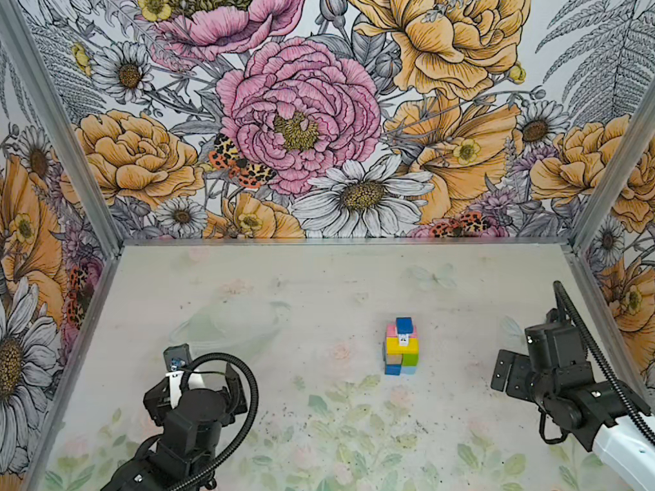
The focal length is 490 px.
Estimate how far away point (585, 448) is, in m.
0.575
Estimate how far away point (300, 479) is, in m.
0.863
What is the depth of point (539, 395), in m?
0.662
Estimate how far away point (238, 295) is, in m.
1.132
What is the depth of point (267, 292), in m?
1.135
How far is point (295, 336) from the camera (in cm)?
106.6
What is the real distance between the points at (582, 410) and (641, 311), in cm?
62.0
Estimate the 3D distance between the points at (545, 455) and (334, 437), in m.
0.386
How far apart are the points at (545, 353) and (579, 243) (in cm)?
74.7
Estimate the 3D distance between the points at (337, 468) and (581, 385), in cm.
44.5
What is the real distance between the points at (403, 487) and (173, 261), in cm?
75.6
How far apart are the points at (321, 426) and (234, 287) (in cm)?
39.9
